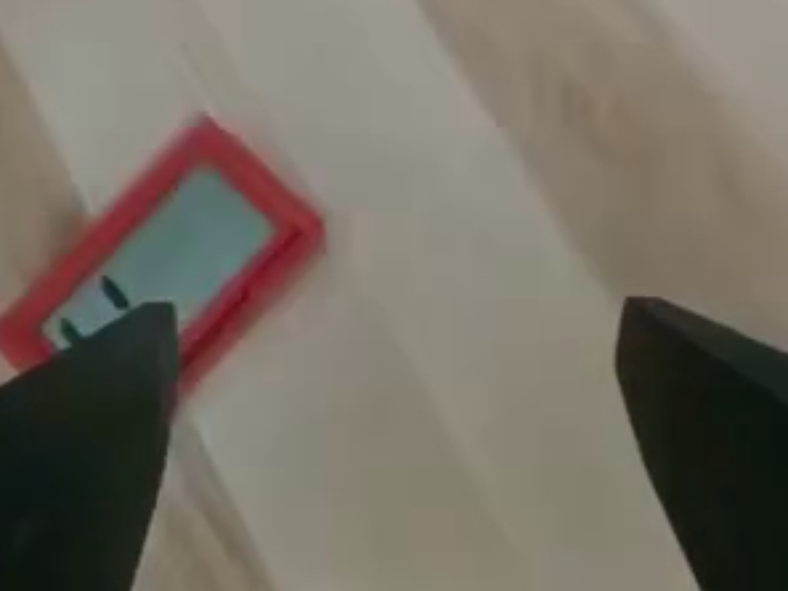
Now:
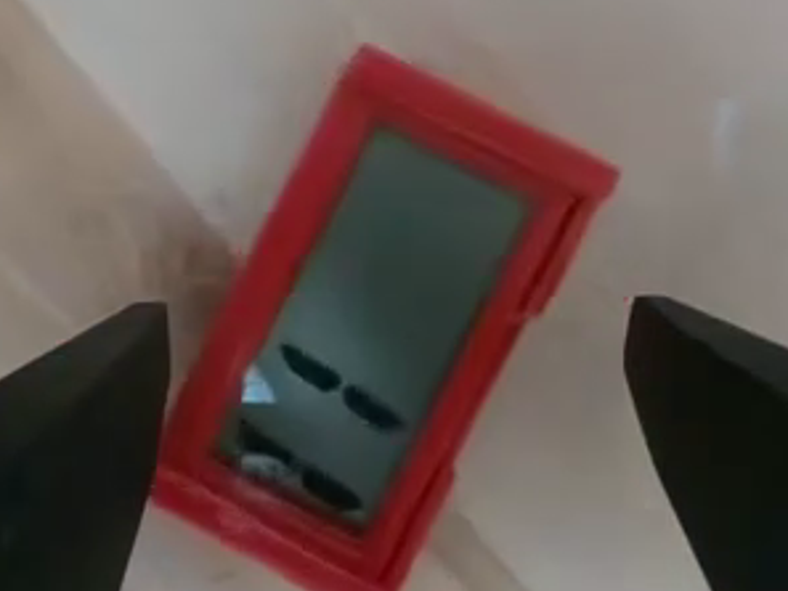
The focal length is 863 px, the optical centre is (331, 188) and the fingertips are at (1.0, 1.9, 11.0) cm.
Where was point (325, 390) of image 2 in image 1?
[118, 308]
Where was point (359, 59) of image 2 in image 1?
[196, 121]
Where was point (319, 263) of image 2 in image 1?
[138, 229]
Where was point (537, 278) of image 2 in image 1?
[265, 263]
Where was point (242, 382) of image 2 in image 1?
[71, 292]
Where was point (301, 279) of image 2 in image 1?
[126, 240]
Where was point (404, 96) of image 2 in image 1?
[215, 145]
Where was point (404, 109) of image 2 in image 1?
[215, 155]
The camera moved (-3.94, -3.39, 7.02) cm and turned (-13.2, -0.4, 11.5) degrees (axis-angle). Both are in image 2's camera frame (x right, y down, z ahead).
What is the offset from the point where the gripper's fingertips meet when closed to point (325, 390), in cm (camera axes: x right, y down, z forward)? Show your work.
In image 1: (118, 308)
Lens distortion: small
Without the rotation = (118, 308) rotated by (13.2, 0.4, -11.5) degrees = (135, 149)
Disparity in y = 149 - 390 = -241 px
Pixels from centre = 149 - 188 = -39 px
Depth = (focal length · move down - pixels from centre · move ahead) / disparity = (863 · (-3.39) - (-39) · 7.02) / (-241) = (-2925.57 - (-273.78)) / (-241) = -2651.79 / (-241) = 11.0 cm
Right of the camera = (x - centre x) · depth / focal length = (325 - 331) · 11.0 / 863 = -0.1 cm
Down from the camera = (y - centre y) · depth / focal length = (390 - 188) · 11.0 / 863 = 2.6 cm
Offset = (right, down, depth) - fingertips = (-0.1, 2.6, 11.0) - (1.0, 1.9, 11.0) = (-1.1, 0.7, 0.0) cm
Between the fingers? yes
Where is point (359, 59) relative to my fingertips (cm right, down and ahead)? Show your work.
In image 1: (196, 121)
Lens distortion: small
Without the rotation = (196, 121) rotated by (13.2, 0.4, -11.5) degrees = (165, -55)
Disparity in x = 165 - 359 = -194 px
Pixels from centre = 165 - 331 = -166 px
Depth = (focal length · move right - pixels from centre · move ahead) / disparity = (863 · (-3.94) - (-166) · 7.02) / (-194) = (-3400.22 - (-1165.32)) / (-194) = -2234.9 / (-194) = 11.5 cm
Right of the camera = (x - centre x) · depth / focal length = (359 - 331) · 11.5 / 863 = 0.4 cm
Down from the camera = (y - centre y) · depth / focal length = (59 - 188) · 11.5 / 863 = -1.7 cm
Offset = (right, down, depth) - fingertips = (0.4, -1.7, 11.5) - (1.0, 1.9, 11.0) = (-0.6, -3.6, 0.5) cm
Between the fingers? no
